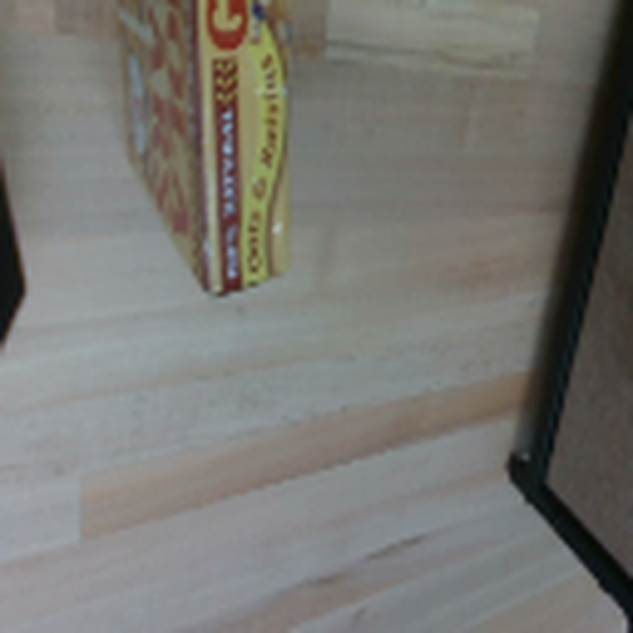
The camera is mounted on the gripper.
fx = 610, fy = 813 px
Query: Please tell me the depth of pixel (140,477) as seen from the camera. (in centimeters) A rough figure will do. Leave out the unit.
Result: 42
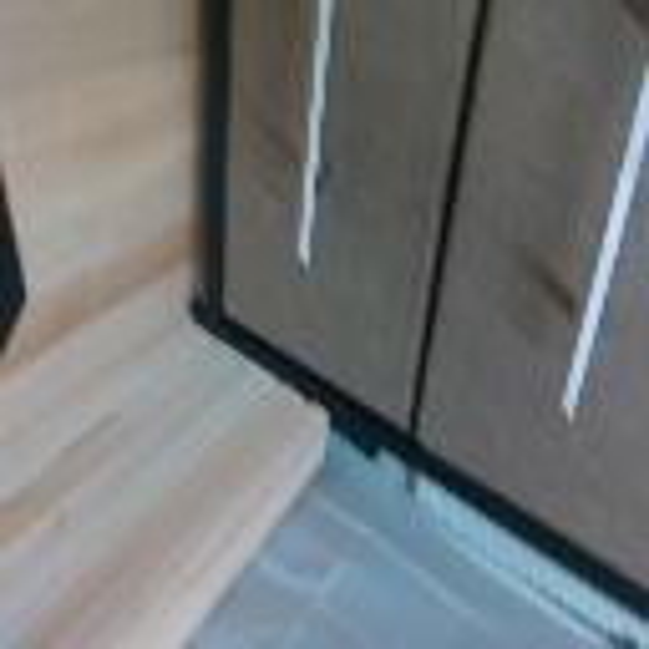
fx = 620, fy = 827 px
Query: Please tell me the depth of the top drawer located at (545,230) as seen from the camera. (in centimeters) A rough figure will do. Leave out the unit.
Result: 41
